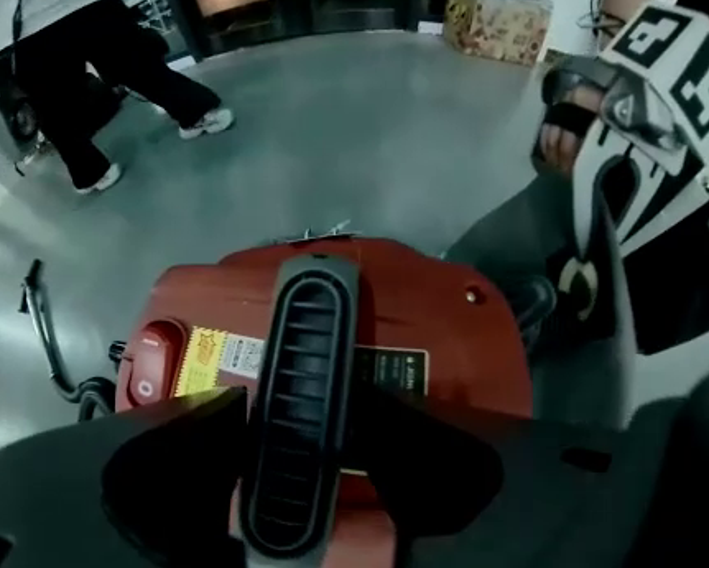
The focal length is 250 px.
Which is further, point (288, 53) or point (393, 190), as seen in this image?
point (288, 53)

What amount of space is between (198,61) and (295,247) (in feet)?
7.50

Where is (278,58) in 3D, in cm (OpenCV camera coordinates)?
(-40.2, -139.5, 113.6)

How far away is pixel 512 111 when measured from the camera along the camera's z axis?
929mm

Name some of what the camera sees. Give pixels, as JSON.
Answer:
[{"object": "cardboard box", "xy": [494, 13]}]

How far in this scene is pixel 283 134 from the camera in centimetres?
82.2

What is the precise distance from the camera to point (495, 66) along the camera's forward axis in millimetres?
1132

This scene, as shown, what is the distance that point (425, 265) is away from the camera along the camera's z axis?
0.15 m

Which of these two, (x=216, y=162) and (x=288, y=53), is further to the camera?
(x=288, y=53)

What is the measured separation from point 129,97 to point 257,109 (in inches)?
58.77

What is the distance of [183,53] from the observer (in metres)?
1.16

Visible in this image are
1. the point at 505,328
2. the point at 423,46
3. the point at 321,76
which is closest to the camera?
the point at 505,328

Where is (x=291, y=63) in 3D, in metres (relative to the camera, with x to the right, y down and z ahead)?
(-0.303, -1.274, 1.092)

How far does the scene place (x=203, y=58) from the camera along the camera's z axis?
1246 mm

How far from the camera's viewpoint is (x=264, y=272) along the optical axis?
6.09 inches

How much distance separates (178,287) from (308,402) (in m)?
0.13

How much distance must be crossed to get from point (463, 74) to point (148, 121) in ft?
5.82

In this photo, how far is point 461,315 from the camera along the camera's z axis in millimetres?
134
